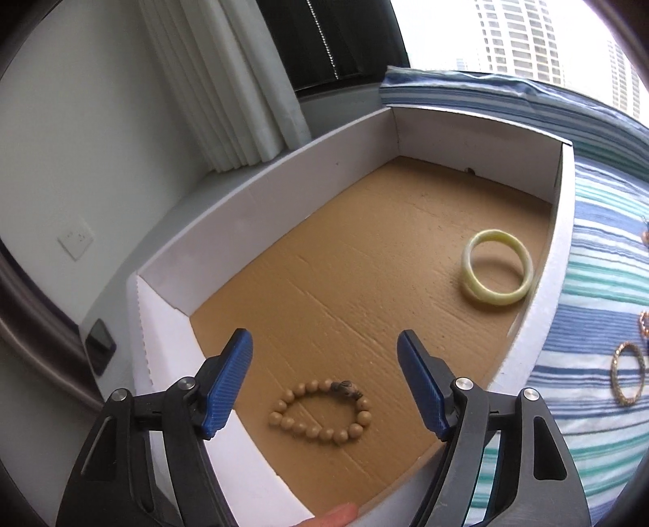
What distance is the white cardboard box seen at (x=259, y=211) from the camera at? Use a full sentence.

From the viewpoint of this photo, the white cardboard box seen at (x=259, y=211) is 30.5 cm away.

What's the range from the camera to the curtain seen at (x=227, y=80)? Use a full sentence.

Along the camera's viewing axis, the curtain seen at (x=227, y=80) is 43.4 cm out.

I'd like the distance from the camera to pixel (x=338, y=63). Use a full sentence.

The estimated depth of pixel (x=338, y=63) from the camera is 52.8 cm.

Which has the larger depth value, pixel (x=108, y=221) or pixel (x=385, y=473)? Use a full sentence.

Of pixel (x=108, y=221) and pixel (x=385, y=473), the camera is farther from pixel (x=108, y=221).

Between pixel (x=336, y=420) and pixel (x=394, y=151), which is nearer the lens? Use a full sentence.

Between pixel (x=394, y=151) and pixel (x=336, y=420), the one closer to the camera is pixel (x=336, y=420).

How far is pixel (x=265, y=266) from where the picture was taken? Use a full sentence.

Pixel (x=265, y=266) has a depth from the camera of 30.8 cm.

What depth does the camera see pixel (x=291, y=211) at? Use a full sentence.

Pixel (x=291, y=211) appears at a camera distance of 33.3 cm.

